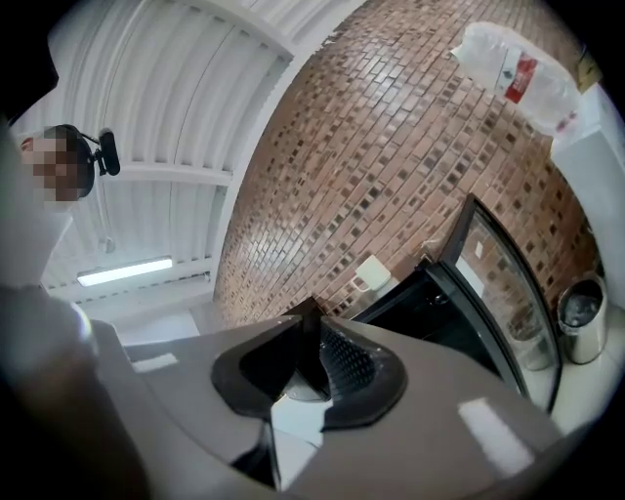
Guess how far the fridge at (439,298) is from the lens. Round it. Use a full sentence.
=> The distance between the lens and the fridge at (439,298) is 27 cm.
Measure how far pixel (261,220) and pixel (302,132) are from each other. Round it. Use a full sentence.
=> The actual distance between pixel (261,220) and pixel (302,132) is close to 73 cm.
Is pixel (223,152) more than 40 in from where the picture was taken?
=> yes
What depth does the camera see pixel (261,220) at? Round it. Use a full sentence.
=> Along the camera's viewing axis, pixel (261,220) is 116 cm out.
